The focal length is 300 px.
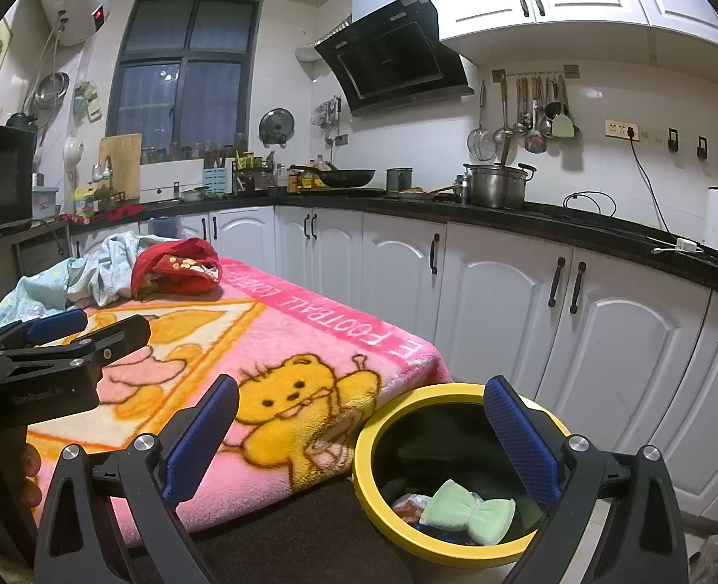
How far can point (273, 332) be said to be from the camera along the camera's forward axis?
45.5 centimetres

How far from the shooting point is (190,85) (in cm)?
167.7

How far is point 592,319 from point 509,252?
28.1cm

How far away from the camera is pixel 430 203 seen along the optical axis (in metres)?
0.882

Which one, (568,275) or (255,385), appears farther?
(568,275)

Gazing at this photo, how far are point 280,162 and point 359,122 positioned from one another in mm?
733

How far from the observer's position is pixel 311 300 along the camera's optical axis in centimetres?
59.4

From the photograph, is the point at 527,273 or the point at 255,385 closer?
the point at 255,385

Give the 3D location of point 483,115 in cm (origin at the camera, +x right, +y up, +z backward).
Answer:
(58.4, 83.5, -117.0)

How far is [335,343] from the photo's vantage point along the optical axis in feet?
1.411

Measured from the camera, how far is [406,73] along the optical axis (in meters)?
1.289

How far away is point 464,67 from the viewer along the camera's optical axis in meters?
1.065

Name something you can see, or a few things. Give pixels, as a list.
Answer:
- yellow-rimmed trash bin (378, 489)
- dark mat (304, 553)

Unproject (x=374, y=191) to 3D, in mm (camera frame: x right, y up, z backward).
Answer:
(79, 520, -1513)

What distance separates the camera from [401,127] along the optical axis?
1570 millimetres

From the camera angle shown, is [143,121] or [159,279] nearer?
[159,279]

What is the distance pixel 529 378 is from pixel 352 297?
31.76 inches

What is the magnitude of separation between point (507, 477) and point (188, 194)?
2164mm
